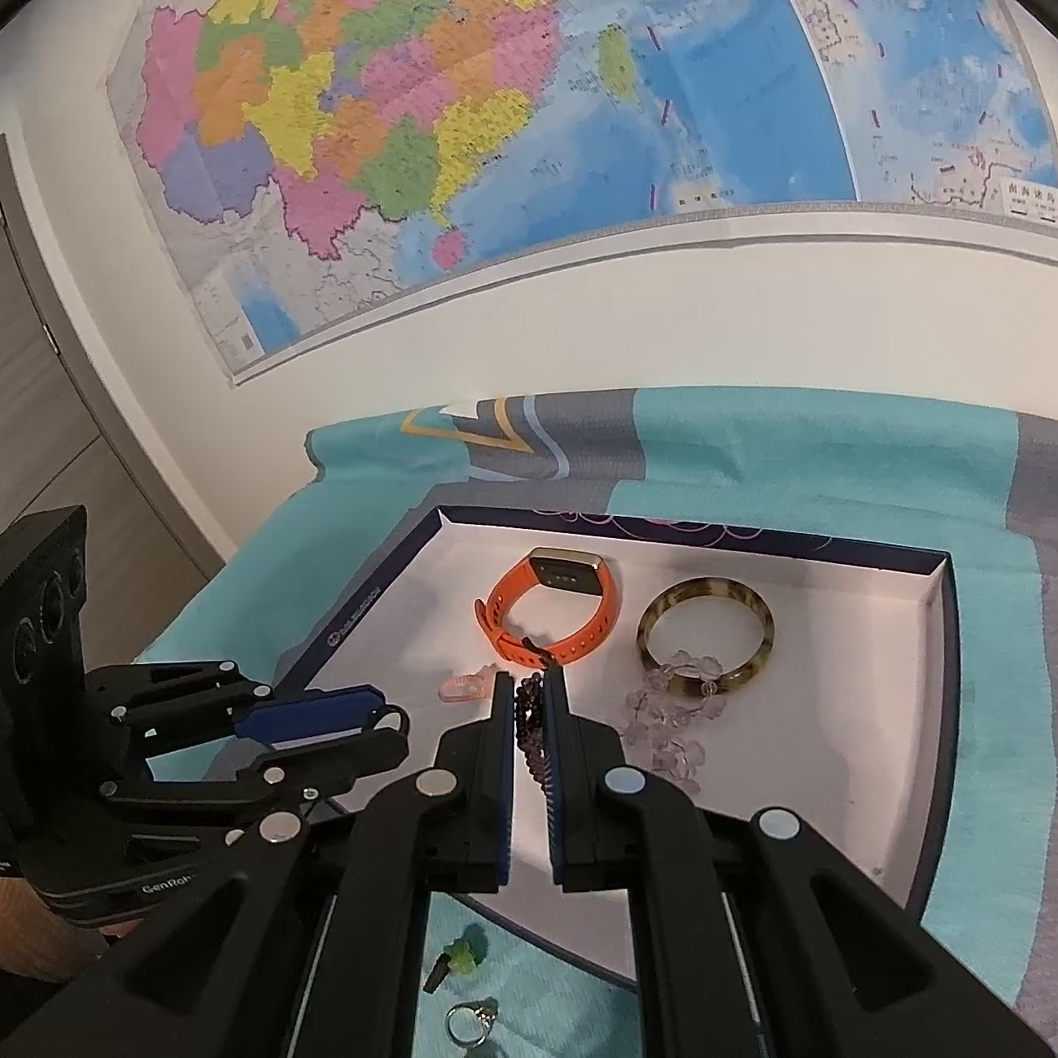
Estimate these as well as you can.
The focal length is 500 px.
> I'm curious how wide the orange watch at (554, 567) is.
About 0.068 m across.
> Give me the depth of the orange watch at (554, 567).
0.254 m.
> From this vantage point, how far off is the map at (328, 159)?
It's 0.288 m away.
